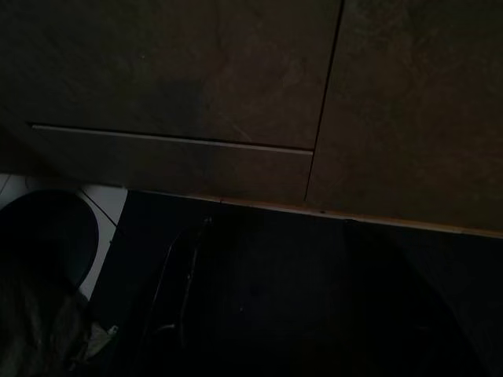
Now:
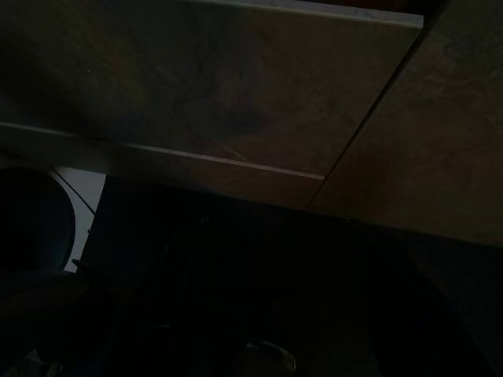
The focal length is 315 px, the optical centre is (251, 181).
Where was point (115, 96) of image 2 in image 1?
[157, 81]
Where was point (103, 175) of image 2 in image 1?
[125, 190]
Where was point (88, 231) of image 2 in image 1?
[110, 241]
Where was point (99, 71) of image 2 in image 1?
[150, 57]
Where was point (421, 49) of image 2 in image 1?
[346, 10]
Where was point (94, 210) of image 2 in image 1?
[116, 223]
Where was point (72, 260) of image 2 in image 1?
[95, 268]
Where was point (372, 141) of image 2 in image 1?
[338, 99]
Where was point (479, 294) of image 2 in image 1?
[469, 277]
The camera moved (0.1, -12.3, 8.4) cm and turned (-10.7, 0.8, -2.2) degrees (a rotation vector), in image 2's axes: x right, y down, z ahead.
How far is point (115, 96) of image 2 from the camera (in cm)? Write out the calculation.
Same point in image 1: (157, 81)
Lens distortion: small
With the camera's turn undone = (157, 81) rotated by (10.7, -0.8, 2.2) degrees = (150, 7)
Shift in y = 7 - 96 = -89 px
Pixels from centre = 7 - 181 = -174 px
Depth = (focal length * move down - pixels from centre * move ahead) / shift = (315 * (-12.3) - (-174) * 8.4) / (-89) = (-3874.5 - (-1461.6)) / (-89) = -2412.9 / (-89) = 27.1 cm
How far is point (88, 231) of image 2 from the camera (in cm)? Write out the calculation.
Same point in image 1: (110, 241)
Lens distortion: small
With the camera's turn undone = (110, 241) rotated by (10.7, -0.8, 2.2) degrees = (106, 176)
Shift in y = 176 - 231 = -55 px
Pixels from centre = 176 - 181 = -5 px
Depth = (focal length * move down - pixels from centre * move ahead) / shift = (315 * (-12.3) - (-5) * 8.4) / (-55) = (-3874.5 - (-42)) / (-55) = -3832.5 / (-55) = 69.7 cm
